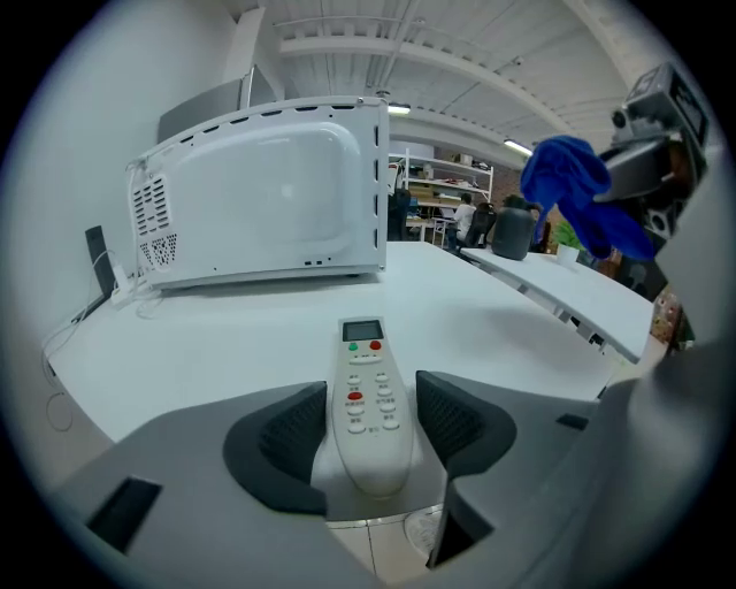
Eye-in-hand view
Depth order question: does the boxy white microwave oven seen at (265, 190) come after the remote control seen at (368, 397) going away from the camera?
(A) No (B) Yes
B
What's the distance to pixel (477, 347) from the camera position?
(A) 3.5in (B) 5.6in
B
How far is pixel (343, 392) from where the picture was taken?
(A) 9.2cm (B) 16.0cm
A
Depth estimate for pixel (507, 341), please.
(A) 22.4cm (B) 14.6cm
B
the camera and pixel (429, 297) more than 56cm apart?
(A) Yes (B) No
B
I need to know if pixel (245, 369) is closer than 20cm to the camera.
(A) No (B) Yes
B
